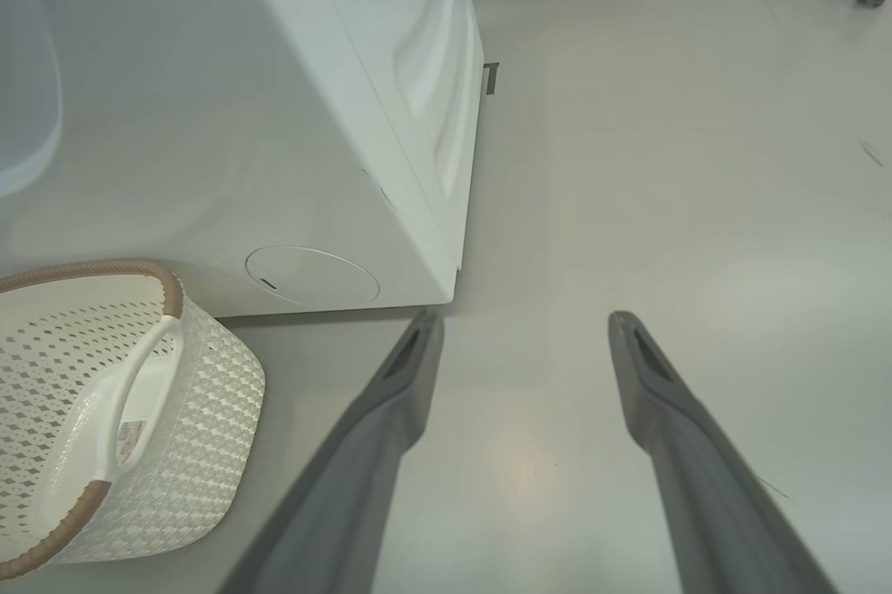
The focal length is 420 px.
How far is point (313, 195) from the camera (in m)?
0.283
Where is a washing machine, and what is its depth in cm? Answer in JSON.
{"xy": [220, 121], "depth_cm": 23.2}
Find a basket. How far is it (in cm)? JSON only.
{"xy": [83, 498], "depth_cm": 24.2}
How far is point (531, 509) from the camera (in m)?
0.338
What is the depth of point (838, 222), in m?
0.417
